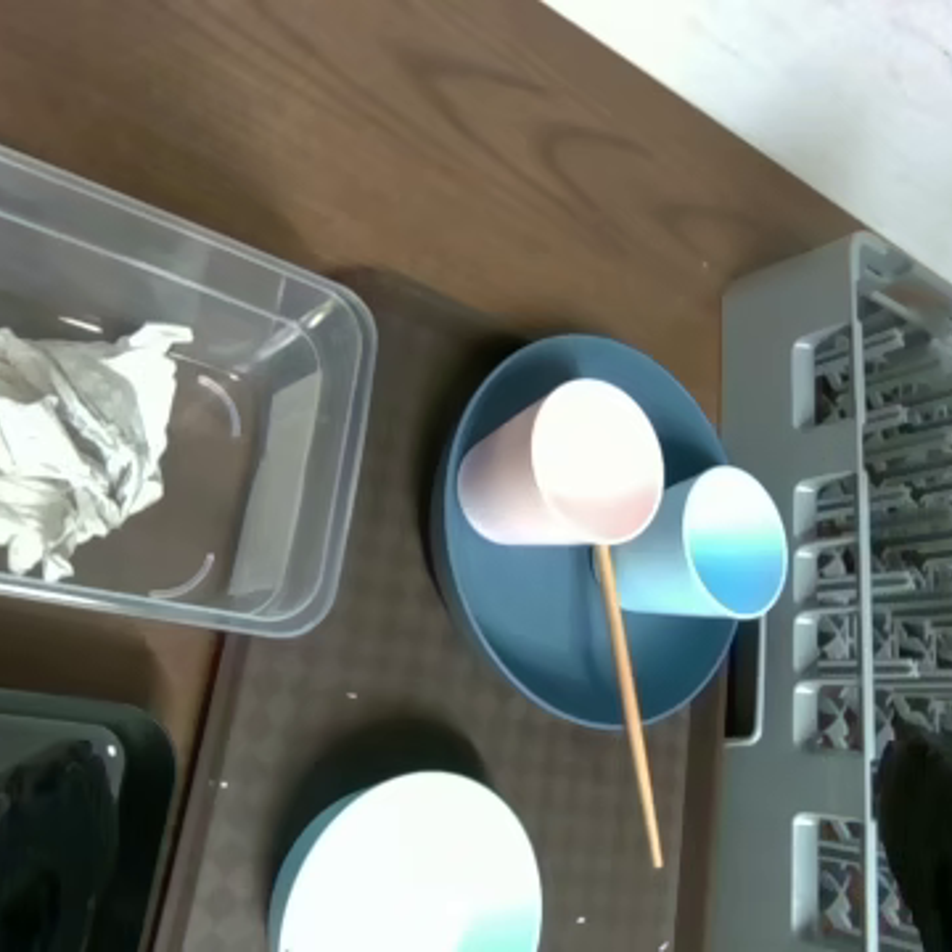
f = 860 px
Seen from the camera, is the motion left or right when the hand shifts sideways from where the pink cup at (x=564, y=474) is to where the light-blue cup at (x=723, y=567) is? Right.
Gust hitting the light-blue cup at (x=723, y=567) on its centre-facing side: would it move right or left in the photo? Right.
